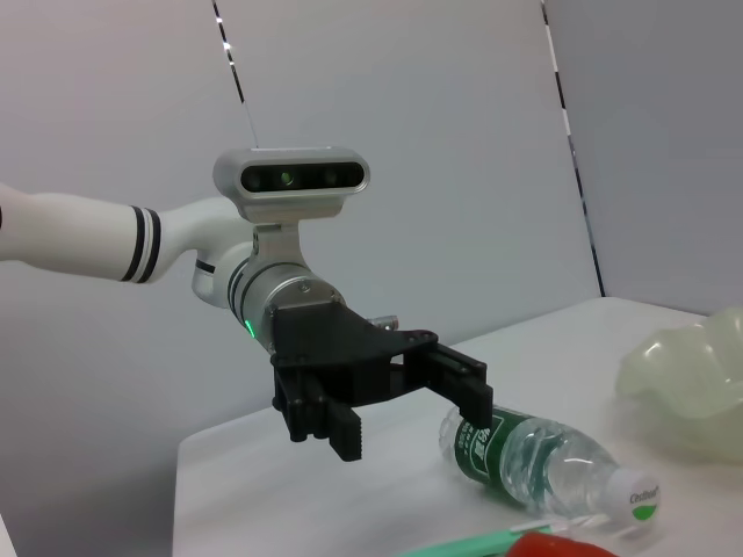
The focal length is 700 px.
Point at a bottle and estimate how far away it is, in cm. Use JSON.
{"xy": [542, 464], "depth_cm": 46.0}
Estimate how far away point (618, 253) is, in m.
0.914
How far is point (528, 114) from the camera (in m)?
0.920
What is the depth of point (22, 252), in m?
0.486
